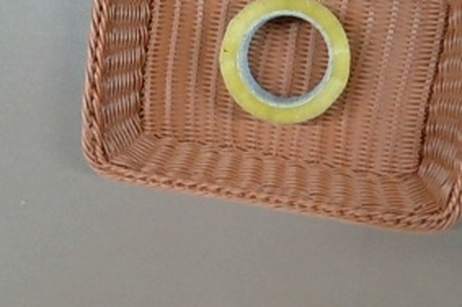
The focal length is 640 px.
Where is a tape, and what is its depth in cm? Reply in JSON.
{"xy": [253, 98], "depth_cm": 55.9}
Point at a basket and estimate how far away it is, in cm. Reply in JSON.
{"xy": [387, 159], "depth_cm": 59.8}
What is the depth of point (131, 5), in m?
0.57
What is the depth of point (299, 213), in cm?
60.9
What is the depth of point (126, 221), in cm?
62.8
